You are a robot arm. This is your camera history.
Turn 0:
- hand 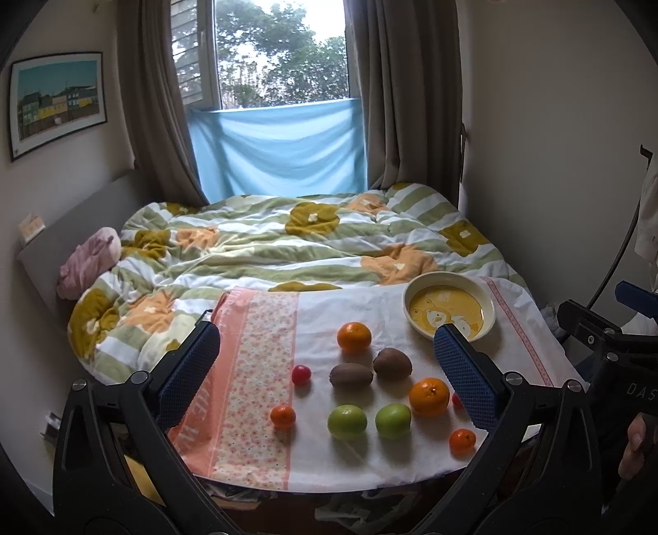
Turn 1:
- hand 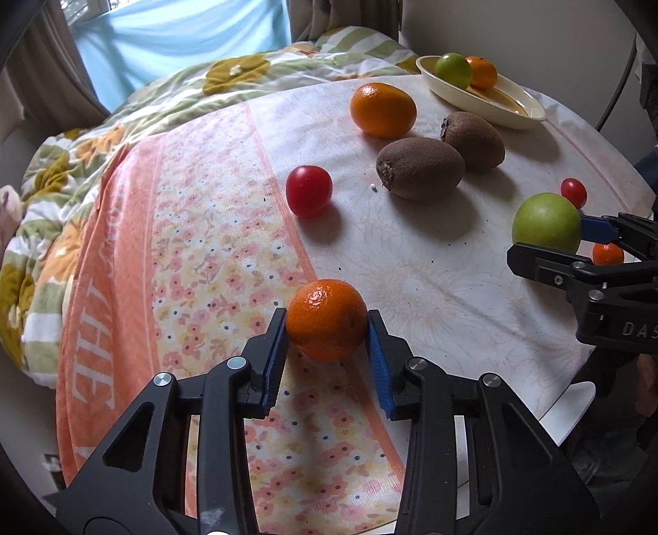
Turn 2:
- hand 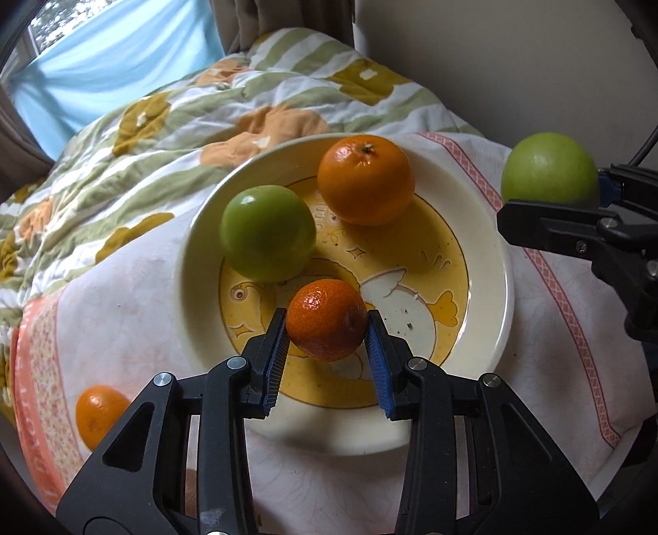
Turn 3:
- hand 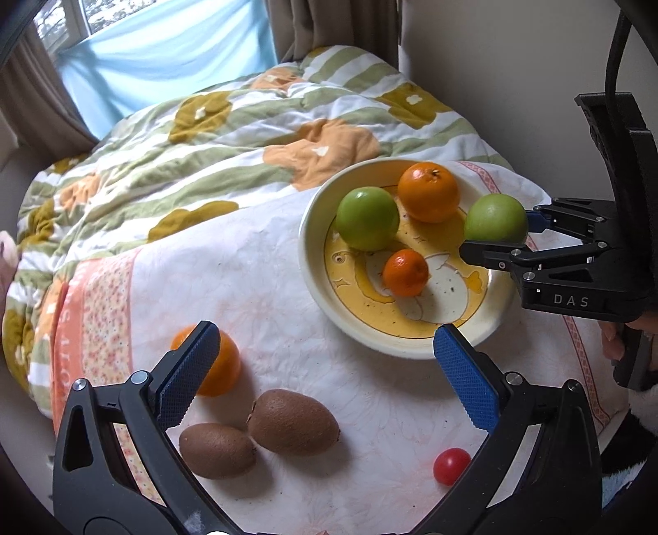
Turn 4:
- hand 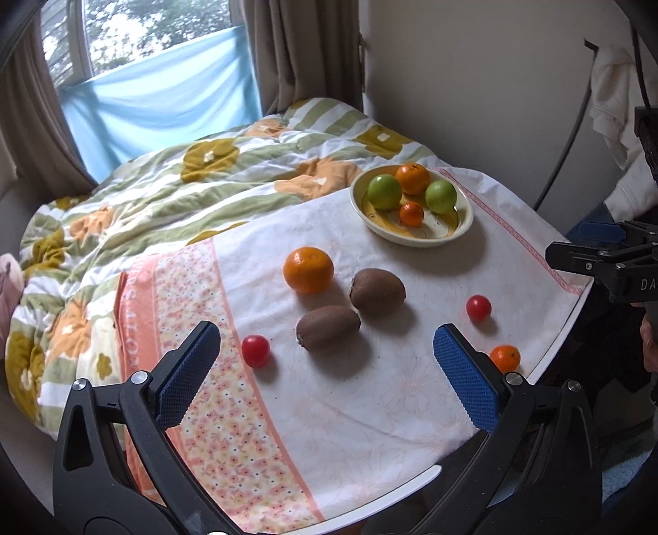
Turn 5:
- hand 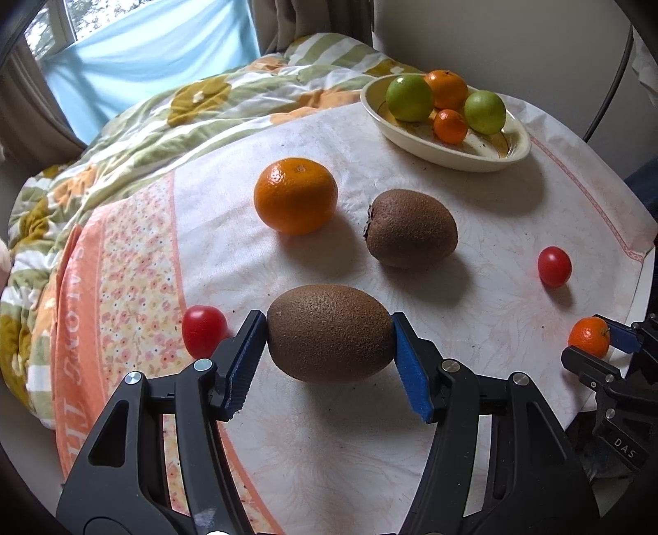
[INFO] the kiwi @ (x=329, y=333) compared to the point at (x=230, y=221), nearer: kiwi @ (x=329, y=333)
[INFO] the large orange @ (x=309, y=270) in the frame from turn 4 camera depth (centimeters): 27
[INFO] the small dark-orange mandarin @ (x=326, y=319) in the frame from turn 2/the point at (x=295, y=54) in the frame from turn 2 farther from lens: point at (x=295, y=54) in the frame from turn 2
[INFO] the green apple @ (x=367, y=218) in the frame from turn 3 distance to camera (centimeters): 19
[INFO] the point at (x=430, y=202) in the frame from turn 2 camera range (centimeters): 17
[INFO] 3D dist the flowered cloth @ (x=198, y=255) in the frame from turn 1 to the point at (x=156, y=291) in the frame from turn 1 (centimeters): 4
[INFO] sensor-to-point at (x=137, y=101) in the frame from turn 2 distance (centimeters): 56
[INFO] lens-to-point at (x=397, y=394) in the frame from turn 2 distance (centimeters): 7
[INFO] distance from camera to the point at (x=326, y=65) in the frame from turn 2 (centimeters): 64
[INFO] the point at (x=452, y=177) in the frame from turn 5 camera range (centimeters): 21
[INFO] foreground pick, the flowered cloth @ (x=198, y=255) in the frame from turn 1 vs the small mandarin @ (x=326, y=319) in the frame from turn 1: small mandarin
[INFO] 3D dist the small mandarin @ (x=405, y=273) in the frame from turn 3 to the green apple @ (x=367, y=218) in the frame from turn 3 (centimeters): 5
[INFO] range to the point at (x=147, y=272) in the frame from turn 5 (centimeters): 18
